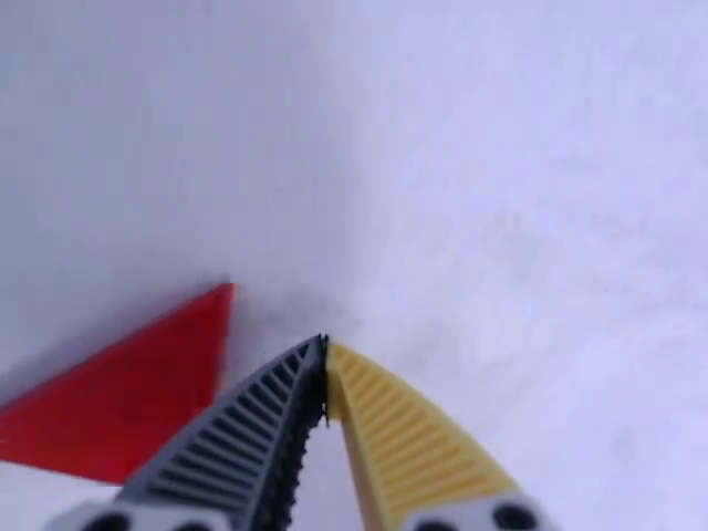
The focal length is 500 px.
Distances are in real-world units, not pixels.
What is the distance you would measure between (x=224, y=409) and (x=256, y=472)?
0.018 meters

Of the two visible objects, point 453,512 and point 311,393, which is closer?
point 453,512

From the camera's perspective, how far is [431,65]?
0.342 ft

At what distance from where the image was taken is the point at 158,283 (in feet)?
0.405

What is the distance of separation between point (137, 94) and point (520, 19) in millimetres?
81

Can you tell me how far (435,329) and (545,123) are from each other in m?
0.054

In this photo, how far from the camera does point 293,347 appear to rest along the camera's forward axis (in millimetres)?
120

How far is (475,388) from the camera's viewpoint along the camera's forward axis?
0.133 metres

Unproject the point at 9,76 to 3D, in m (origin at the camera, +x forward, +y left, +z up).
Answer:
(0.106, 0.073, 0.040)

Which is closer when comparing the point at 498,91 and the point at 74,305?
the point at 498,91

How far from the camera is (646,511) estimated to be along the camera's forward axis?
14.8 centimetres

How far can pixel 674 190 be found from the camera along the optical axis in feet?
0.369

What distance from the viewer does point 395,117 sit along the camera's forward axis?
10.8cm

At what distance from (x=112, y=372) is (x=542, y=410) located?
0.114m

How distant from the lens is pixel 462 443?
9.2 centimetres

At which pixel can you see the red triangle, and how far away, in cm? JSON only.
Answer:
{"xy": [121, 405], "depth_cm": 13.1}

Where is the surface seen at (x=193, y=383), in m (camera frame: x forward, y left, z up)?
(0.131, 0.042, -0.030)
